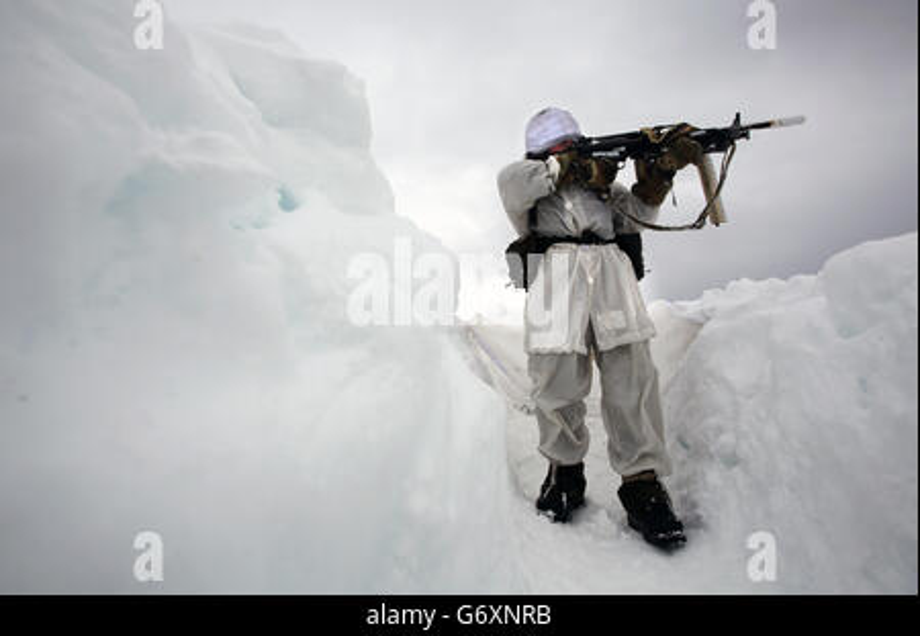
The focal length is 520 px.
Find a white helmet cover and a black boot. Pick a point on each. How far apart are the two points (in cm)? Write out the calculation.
White helmet cover: at (550, 129), depth ~ 226.9 cm
Black boot: at (651, 514), depth ~ 186.5 cm
Offset in the image plane ~ 155.6 cm
Depth offset = 226.9 - 186.5 = 40.4 cm
Distance = sqrt(offset in the image plane**2 + depth offset**2) = sqrt(155.6**2 + 40.4**2) = 160.8 cm
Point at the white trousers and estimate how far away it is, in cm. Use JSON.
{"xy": [616, 407], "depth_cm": 201.9}
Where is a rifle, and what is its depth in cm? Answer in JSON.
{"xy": [659, 146], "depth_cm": 213.3}
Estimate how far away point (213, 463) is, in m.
1.375
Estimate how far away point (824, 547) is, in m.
1.444
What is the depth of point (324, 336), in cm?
170.9
